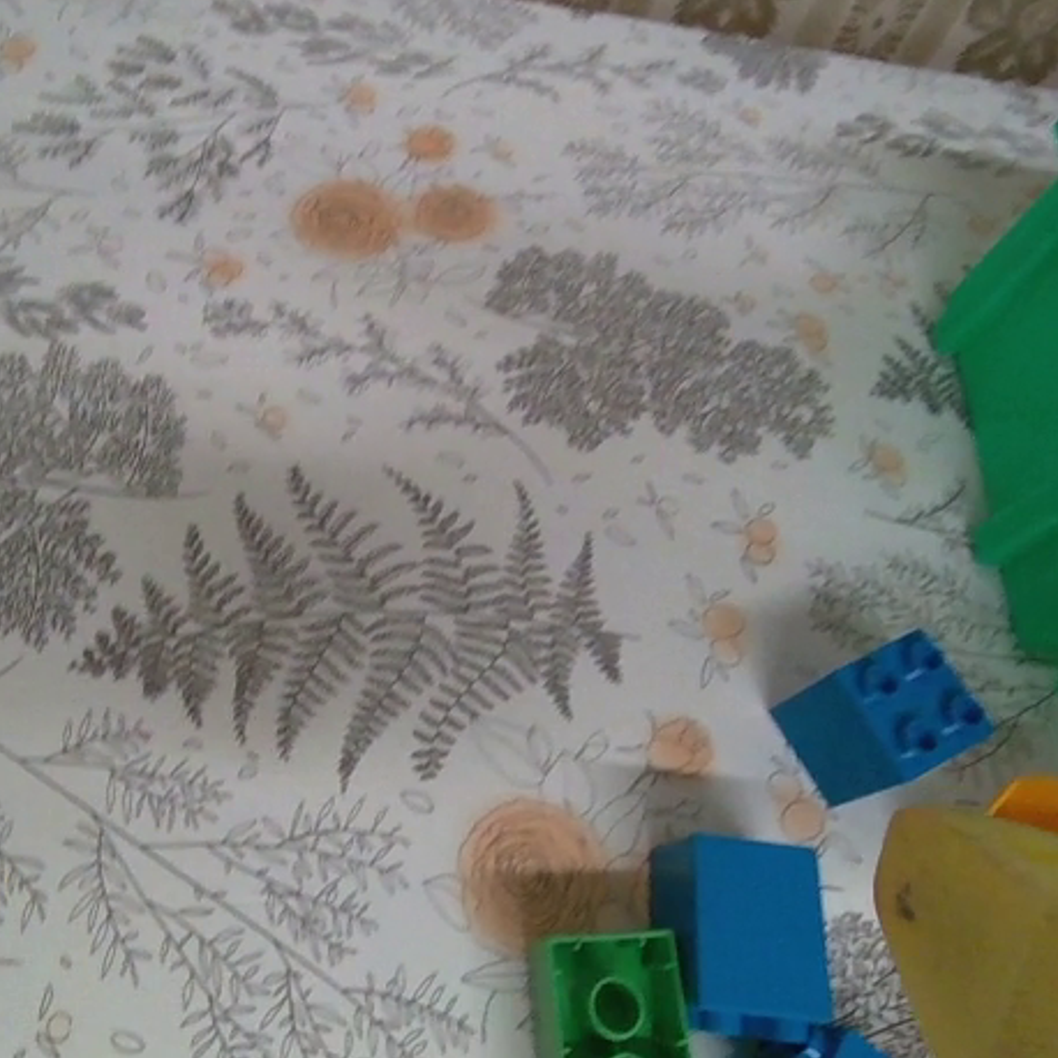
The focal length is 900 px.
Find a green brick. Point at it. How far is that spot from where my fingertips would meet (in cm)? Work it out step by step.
Where the fingertips would meet: at (427, 862), depth ≈ 9.4 cm
Green brick: at (615, 1012), depth ≈ 21.2 cm
Ahead = object depth − fingertip depth = 21.2 − 9.4 = 11.8 cm
Right of the fingertips ≈ 4.7 cm
Down from the fingertips ≈ 8.0 cm
Straight-line distance = √(ahead² + right² + down²) = √(11.8² + 4.7² + 8.0²) = 15.0 cm
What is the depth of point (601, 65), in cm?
39.8
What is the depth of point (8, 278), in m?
0.310
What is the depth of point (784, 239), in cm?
36.0
